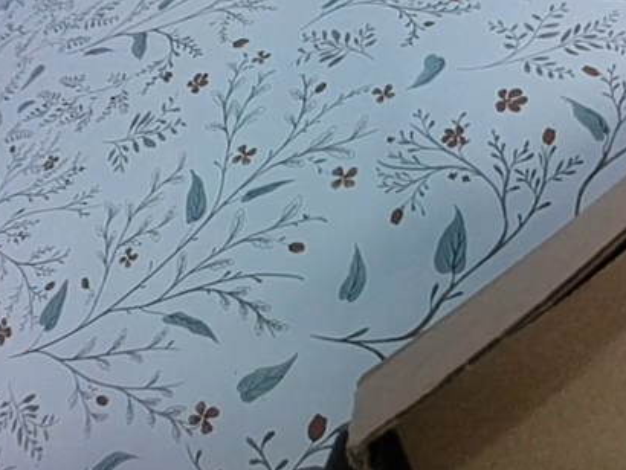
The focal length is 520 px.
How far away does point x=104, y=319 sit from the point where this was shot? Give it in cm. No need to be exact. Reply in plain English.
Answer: Point x=104, y=319 appears at a camera distance of 27 centimeters.
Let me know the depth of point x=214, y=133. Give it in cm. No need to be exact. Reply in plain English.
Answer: Point x=214, y=133 has a depth from the camera of 30 centimeters.
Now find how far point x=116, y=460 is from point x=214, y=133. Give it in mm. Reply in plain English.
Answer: The distance separating point x=214, y=133 and point x=116, y=460 is roughly 188 millimeters.
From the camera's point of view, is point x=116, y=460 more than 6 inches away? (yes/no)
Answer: yes
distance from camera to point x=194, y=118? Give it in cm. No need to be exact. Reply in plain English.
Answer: Along the camera's viewing axis, point x=194, y=118 is 31 centimeters out.
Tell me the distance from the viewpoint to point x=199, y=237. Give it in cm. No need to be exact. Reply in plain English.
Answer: The range from the camera to point x=199, y=237 is 27 centimeters.
